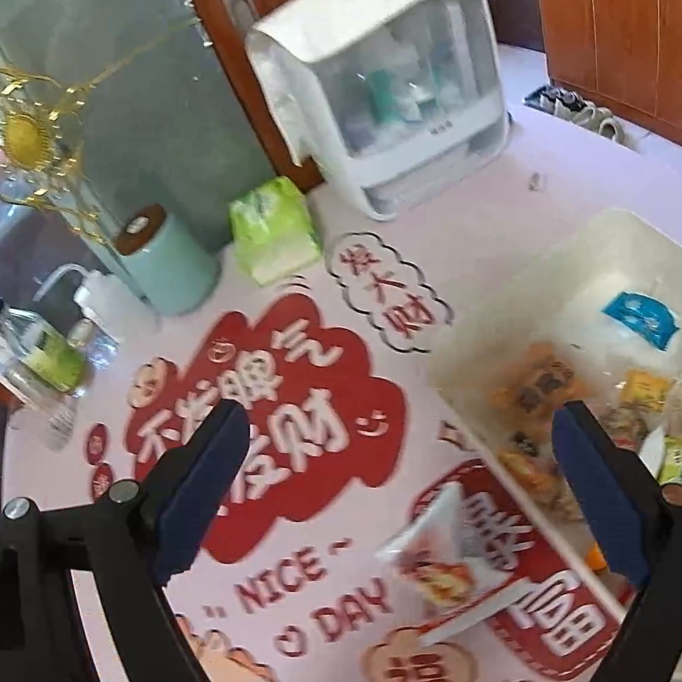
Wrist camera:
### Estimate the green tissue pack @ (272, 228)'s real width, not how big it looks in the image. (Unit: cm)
10.5 centimetres wide.

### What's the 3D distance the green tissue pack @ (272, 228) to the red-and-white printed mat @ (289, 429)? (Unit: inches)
Looks like 9.6 inches.

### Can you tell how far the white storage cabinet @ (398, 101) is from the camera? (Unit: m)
Approximately 0.457 metres.

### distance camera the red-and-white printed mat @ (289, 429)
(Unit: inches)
The red-and-white printed mat @ (289, 429) sits about 15.5 inches away.

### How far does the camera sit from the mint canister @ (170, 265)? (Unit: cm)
It's roughly 49.3 centimetres from the lens.

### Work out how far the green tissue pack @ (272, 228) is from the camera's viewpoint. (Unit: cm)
It's 49.8 centimetres away.

